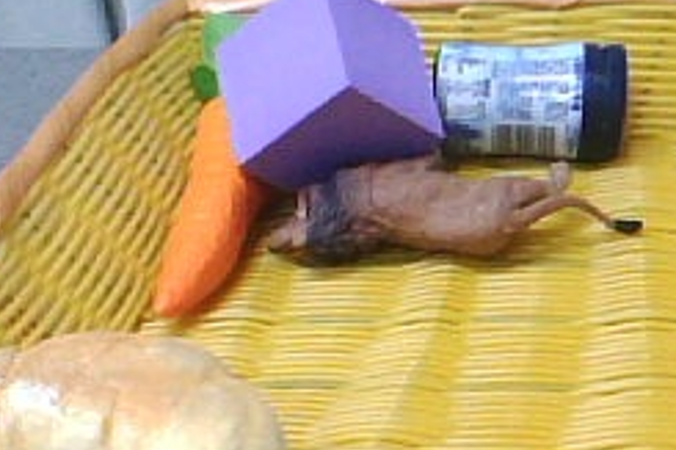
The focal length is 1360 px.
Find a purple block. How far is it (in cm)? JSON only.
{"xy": [324, 73], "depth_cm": 49.2}
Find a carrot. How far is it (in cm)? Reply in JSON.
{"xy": [219, 205], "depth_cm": 50.5}
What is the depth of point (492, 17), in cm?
58.8
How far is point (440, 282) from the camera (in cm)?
49.6
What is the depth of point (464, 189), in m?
0.51
